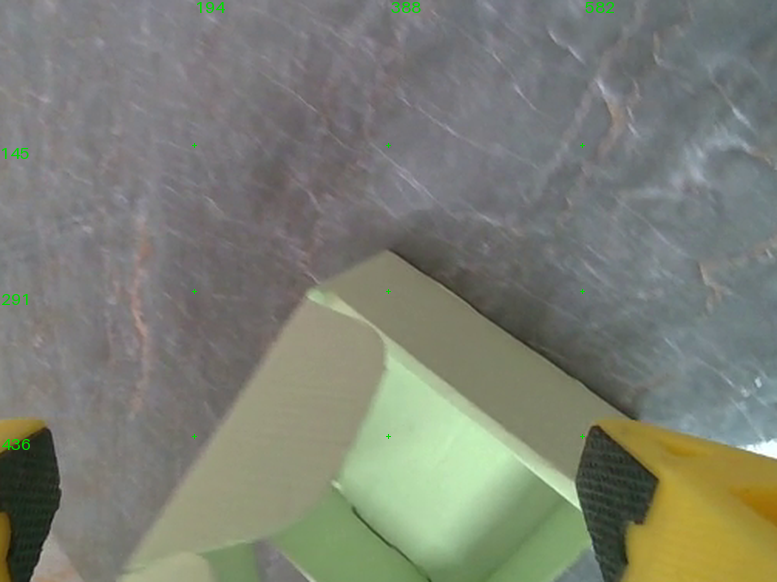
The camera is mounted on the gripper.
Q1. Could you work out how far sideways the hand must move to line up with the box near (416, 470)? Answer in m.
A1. 0.044 to the right

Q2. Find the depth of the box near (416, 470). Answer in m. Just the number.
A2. 0.258

